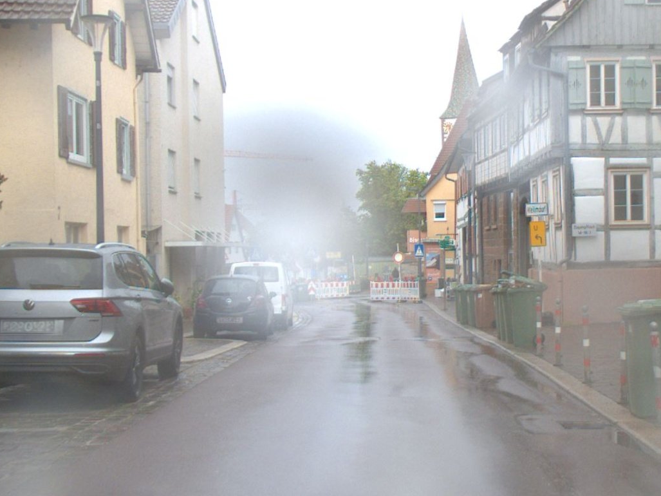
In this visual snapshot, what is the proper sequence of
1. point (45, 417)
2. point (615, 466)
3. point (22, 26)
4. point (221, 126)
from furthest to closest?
point (221, 126) → point (22, 26) → point (45, 417) → point (615, 466)

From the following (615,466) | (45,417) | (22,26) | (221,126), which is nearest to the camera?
(615,466)

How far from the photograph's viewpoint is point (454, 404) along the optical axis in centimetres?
1113

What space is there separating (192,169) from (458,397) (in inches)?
1085

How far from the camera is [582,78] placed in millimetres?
25610

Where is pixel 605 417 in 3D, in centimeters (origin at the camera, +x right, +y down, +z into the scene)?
(270, 158, 1001)

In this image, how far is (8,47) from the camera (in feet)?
76.4

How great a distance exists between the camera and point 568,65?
25.7 m

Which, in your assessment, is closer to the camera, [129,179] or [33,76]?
[33,76]

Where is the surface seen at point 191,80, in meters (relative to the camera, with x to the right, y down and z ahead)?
(-4.99, -5.77, 38.18)

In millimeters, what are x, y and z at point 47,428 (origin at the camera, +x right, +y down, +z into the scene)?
(-2591, 1578, 9810)

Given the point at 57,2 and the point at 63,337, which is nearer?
the point at 63,337

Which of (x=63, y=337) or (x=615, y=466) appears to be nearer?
(x=615, y=466)

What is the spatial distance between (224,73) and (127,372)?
118 feet

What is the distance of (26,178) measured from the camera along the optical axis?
2331 centimetres

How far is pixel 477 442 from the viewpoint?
8.70 m

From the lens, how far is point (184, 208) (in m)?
37.8

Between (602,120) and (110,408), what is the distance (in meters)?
18.0

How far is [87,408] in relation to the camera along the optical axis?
1088 centimetres

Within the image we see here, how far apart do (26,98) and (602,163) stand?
13681mm

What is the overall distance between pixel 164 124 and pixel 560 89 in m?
14.2

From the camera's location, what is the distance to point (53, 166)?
23325mm

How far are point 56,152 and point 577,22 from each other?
42.1 feet
